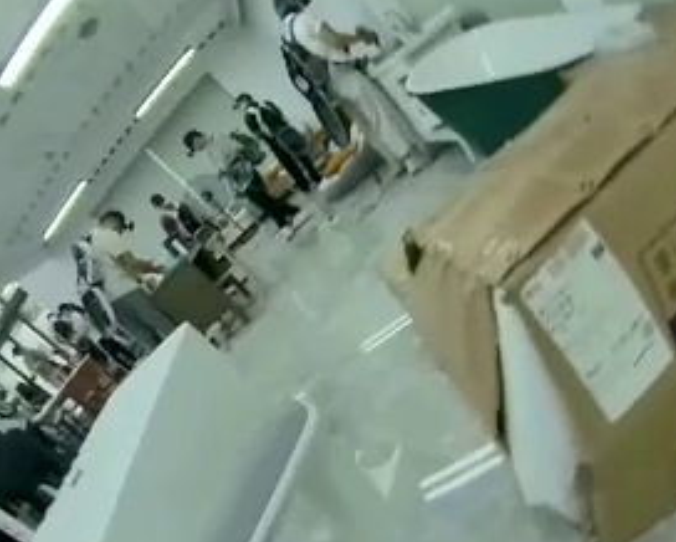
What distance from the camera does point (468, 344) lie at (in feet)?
1.659

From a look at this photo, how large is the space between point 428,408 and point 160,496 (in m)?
0.859

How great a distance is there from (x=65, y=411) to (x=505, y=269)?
6.177 meters

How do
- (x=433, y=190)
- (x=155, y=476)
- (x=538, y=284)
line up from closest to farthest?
(x=538, y=284) → (x=155, y=476) → (x=433, y=190)

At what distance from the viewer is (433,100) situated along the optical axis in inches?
74.96

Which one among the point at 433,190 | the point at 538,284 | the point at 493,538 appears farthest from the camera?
the point at 433,190

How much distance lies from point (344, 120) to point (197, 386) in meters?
2.344

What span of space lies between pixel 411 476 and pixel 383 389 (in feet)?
1.340

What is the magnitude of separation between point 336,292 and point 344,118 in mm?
1448

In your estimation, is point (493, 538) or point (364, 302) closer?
point (493, 538)

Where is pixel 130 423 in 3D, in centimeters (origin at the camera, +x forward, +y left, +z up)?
(109.2, 70.9, -51.7)

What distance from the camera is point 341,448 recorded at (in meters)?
1.237

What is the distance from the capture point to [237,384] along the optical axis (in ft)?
5.675

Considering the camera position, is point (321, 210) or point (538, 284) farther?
point (321, 210)

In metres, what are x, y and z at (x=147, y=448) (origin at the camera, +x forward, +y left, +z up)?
(0.908, 0.537, -0.508)

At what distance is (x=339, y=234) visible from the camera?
10.497 ft

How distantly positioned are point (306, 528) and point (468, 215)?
1.024 metres

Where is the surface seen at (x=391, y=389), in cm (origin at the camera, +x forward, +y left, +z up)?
(134.6, -20.4, -40.7)

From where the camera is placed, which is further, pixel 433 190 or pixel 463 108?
pixel 433 190

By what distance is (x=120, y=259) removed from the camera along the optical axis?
271.7 cm

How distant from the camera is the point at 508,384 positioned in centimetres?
43.5

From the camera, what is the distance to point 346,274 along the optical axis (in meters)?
2.453

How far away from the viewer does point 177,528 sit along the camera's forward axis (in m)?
0.797
